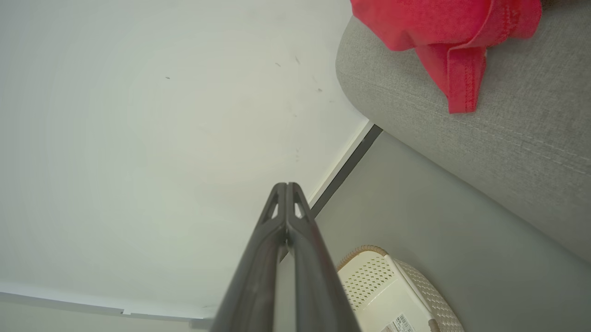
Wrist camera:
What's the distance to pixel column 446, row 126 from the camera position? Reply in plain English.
214 millimetres from the camera.
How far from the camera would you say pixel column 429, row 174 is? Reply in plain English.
524 millimetres, roughly.
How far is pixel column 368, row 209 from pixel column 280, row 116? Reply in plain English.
They're about 359 millimetres apart.
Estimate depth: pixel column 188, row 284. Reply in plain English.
About 909 millimetres from the camera.
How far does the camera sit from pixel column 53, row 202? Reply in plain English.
Its depth is about 598 millimetres.
